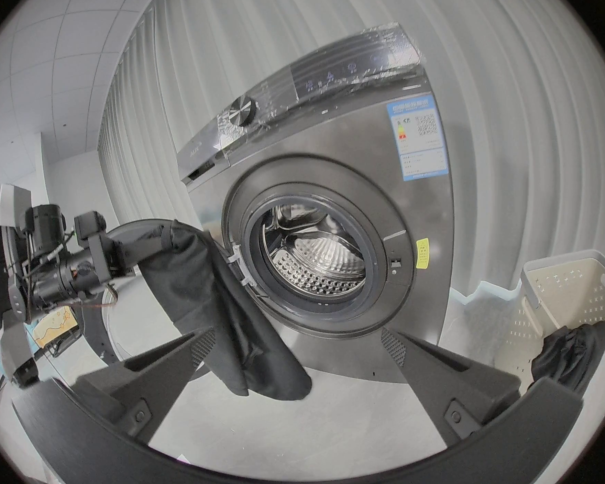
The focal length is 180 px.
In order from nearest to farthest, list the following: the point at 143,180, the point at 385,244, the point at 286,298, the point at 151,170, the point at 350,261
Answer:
1. the point at 385,244
2. the point at 286,298
3. the point at 350,261
4. the point at 151,170
5. the point at 143,180

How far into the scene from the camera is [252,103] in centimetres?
25.9

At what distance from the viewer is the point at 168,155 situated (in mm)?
1012

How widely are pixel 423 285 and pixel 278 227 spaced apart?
591 mm

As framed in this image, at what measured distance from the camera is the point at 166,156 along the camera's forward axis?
3.385ft

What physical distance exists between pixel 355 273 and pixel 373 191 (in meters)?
0.430

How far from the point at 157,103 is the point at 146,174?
70.1 centimetres

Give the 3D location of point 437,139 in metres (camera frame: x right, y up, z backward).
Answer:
(0.187, 0.140, -0.189)

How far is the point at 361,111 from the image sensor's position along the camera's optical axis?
0.213m

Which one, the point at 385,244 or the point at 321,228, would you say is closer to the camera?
the point at 385,244

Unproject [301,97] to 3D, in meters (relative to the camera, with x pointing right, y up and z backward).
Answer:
(0.001, 0.223, -0.228)

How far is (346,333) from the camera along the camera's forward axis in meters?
0.431

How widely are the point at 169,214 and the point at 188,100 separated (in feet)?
3.148

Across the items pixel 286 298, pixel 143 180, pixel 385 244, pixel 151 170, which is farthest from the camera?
pixel 143 180

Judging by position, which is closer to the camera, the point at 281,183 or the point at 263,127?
the point at 263,127

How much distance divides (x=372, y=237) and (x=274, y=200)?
19.9cm

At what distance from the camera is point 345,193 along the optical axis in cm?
28.9

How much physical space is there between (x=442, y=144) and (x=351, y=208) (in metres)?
0.173

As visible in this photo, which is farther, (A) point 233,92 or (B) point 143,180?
(B) point 143,180

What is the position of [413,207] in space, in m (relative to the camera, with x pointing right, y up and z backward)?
(0.170, 0.051, -0.246)

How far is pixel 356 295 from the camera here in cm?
43.0

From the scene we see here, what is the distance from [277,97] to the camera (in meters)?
0.244

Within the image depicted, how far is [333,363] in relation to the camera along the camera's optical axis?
1.689ft
